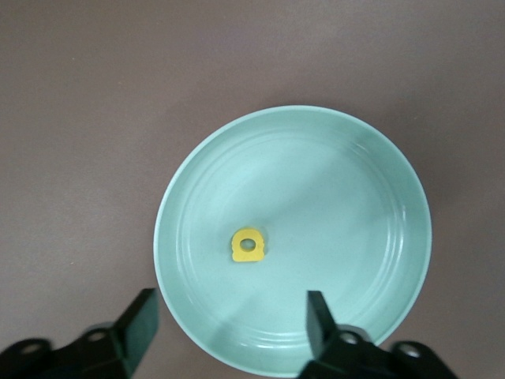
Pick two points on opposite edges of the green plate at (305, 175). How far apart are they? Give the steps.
True span ≈ 19.6 cm
Opposite edges: (161, 288), (421, 186)
Span in pixels = √((421 - 161)² + (288 - 186)²) = 279 px
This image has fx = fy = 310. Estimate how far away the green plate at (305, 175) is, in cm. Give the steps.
Distance = focal length · true span / span in pixels = 310 · 19.6 / 279 = 21.8 cm
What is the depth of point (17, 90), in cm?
21.3
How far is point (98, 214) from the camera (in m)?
0.23
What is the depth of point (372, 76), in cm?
22.7
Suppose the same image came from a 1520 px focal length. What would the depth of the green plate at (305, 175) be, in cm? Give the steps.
Distance = focal length · true span / span in pixels = 1520 · 19.6 / 279 = 106.8 cm
